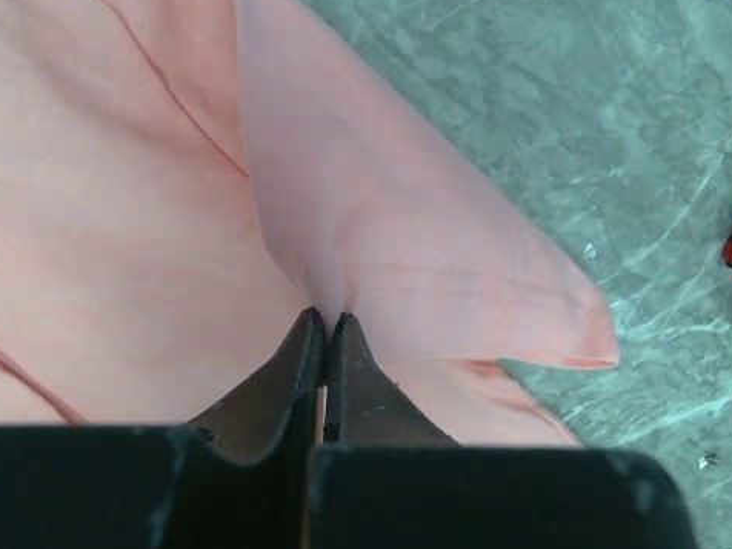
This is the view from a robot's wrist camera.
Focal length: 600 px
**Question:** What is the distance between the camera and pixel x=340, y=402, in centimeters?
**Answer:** Maybe 9.0 centimeters.

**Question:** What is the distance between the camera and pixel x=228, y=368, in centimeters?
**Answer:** Maybe 23.5 centimeters.

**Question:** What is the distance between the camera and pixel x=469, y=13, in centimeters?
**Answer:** Maybe 20.7 centimeters.

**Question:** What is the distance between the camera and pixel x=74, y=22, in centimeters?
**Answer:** Maybe 17.3 centimeters.

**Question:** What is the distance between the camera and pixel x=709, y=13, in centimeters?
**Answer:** Maybe 23.5 centimeters.

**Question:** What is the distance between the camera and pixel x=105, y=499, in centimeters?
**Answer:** Maybe 3.2 centimeters.

